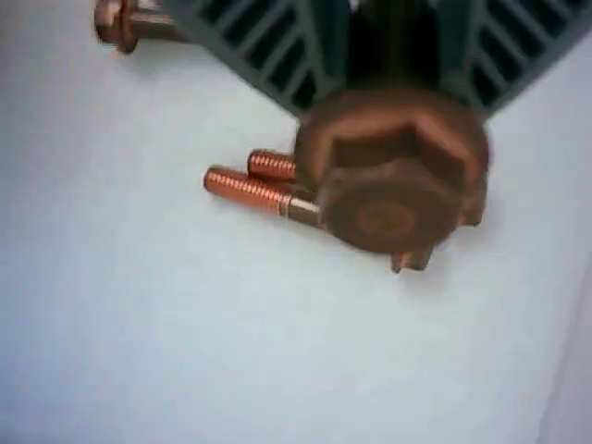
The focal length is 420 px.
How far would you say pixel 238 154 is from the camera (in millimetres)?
267

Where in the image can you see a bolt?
[393,185]
